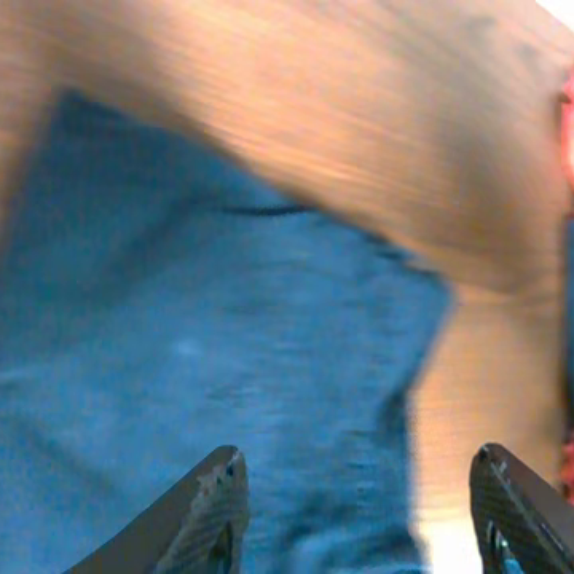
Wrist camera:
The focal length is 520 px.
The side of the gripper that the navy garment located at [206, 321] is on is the left.
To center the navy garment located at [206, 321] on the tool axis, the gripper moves 0.09 metres left and 0.07 metres down.
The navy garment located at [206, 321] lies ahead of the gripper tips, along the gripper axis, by 0.18 metres.
